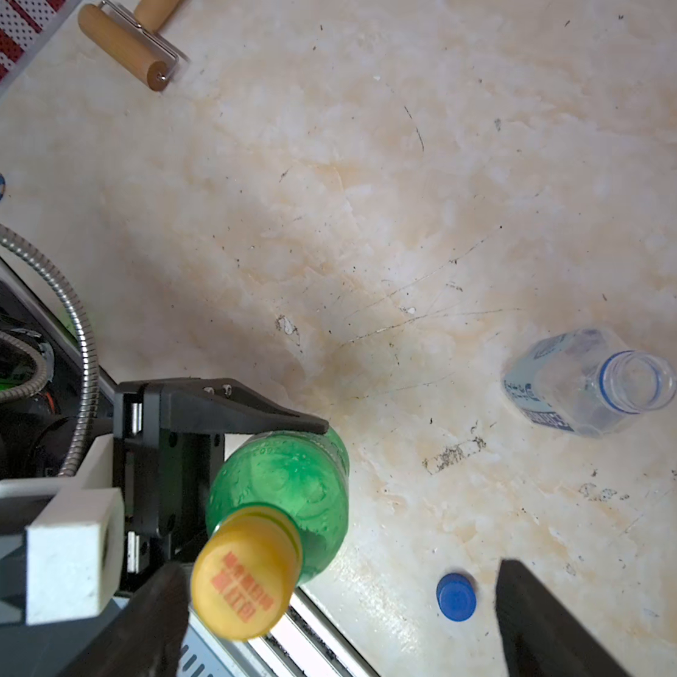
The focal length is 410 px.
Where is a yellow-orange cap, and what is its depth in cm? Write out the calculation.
Position in the image: (235, 592)
Edges: (199, 555), (293, 590)
Span in the image = √((293 − 199)² + (590 − 555)²) = 100 px
Actual span ≈ 2.8 cm
Depth = focal length × actual span / span in the image = 410 × 2.8 / 100 = 11.5 cm
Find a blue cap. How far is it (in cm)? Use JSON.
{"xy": [455, 589], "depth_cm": 34.5}
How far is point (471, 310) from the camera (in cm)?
37.7
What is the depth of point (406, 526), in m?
0.365
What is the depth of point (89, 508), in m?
0.144
